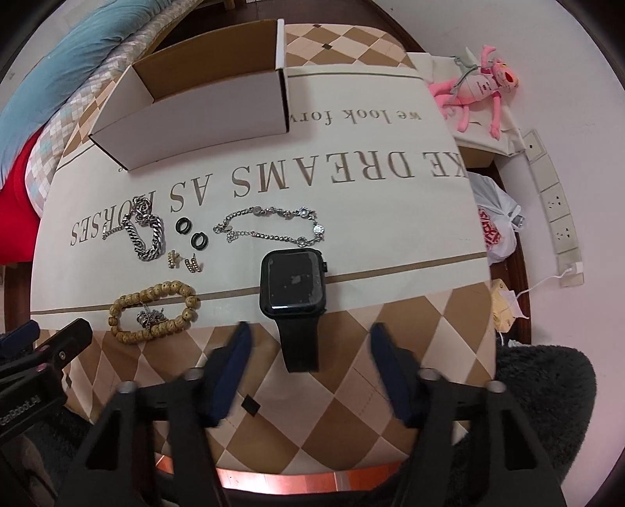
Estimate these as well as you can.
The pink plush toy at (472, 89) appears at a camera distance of 44.5 cm.
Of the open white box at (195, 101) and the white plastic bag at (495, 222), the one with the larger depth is the white plastic bag.
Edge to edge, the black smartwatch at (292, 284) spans 3.2 cm.
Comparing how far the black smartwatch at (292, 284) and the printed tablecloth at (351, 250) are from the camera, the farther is the printed tablecloth.
